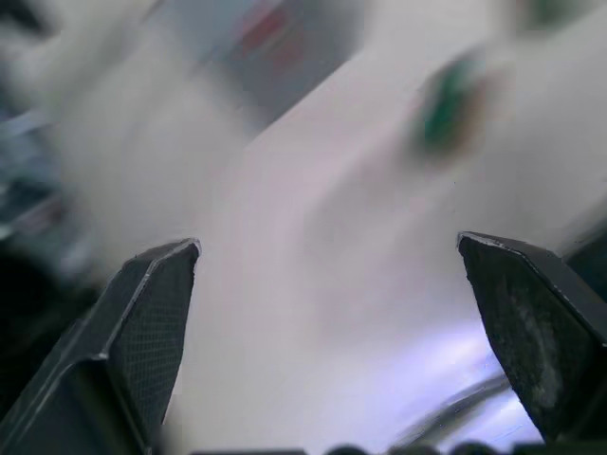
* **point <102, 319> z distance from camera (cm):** 6
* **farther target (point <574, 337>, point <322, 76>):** point <322, 76>
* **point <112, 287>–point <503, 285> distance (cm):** 8
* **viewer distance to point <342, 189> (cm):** 20
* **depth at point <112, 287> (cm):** 7
